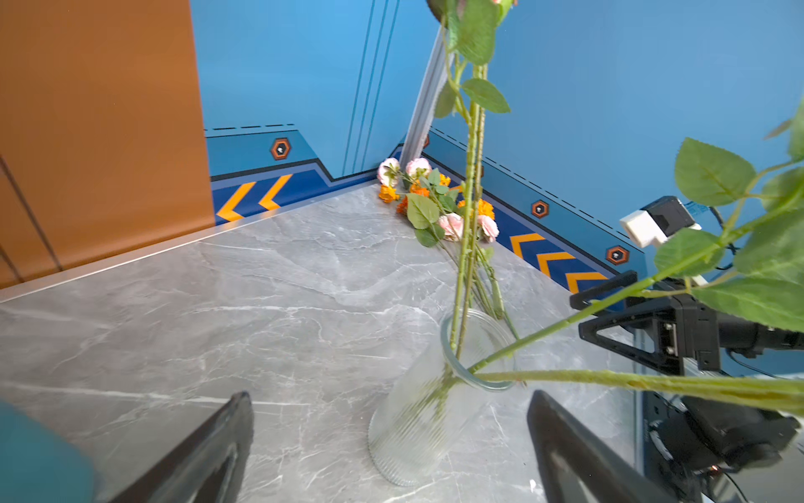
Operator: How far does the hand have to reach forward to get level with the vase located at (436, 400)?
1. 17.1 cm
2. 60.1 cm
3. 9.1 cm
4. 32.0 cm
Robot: 3
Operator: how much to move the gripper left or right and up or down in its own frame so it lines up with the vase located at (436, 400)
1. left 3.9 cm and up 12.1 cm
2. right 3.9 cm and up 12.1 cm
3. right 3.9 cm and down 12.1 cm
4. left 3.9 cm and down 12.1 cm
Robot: 3
